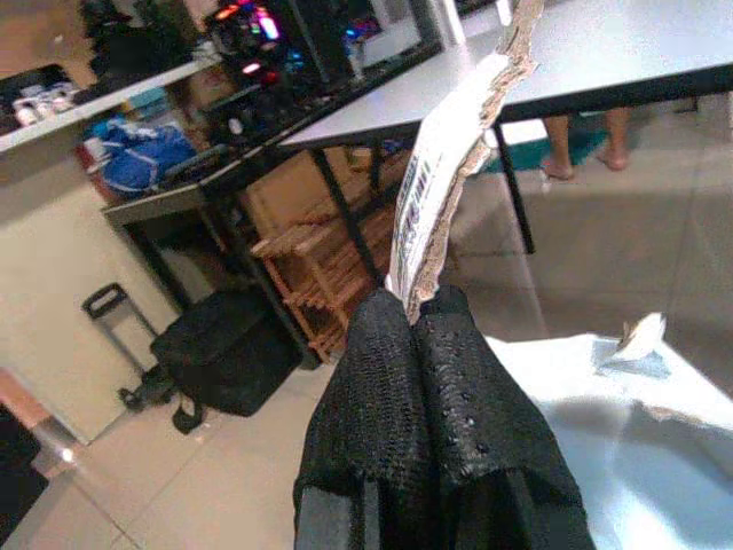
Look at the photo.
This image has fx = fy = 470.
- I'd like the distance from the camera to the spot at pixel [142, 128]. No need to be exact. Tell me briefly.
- It's 143 cm away.
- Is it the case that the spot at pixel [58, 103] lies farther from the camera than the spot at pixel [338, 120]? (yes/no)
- Yes.
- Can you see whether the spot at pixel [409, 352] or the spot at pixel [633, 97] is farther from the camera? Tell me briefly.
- The spot at pixel [633, 97] is farther.
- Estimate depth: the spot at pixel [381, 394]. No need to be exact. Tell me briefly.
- Approximately 6 cm.
